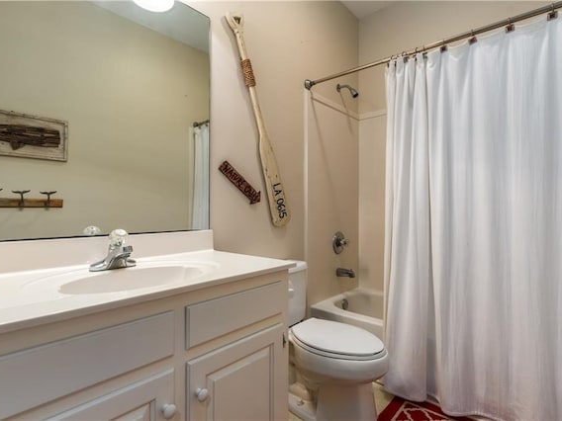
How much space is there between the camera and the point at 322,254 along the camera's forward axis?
205 centimetres

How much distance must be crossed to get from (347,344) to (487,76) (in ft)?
4.65

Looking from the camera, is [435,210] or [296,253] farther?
[296,253]

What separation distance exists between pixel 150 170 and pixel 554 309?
5.86 ft

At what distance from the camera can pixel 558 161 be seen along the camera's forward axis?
1287mm

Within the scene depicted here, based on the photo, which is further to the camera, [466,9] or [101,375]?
[466,9]

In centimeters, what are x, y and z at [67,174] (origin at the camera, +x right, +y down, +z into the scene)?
(-70, -12, 98)

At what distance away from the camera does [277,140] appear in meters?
1.74

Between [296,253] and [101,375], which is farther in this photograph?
[296,253]

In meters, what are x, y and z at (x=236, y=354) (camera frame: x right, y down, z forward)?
(-0.12, 0.39, 0.82)

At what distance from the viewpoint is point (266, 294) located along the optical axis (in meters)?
0.92

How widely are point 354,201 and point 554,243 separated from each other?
1280mm

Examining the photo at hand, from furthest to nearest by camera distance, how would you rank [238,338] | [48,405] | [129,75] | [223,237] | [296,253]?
[296,253], [223,237], [129,75], [238,338], [48,405]

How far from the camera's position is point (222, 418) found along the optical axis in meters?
0.79

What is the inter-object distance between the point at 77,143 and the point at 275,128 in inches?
39.3

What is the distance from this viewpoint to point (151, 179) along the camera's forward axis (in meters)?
1.21

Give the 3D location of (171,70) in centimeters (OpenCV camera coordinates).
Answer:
(-46, -59, 127)

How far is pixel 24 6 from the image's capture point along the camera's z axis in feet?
2.97

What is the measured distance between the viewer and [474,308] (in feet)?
4.80

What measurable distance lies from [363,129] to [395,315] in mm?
1460

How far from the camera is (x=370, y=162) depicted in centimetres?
241

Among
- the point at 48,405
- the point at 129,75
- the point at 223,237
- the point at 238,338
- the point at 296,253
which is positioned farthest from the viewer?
the point at 296,253

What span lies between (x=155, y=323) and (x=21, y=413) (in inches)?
9.5
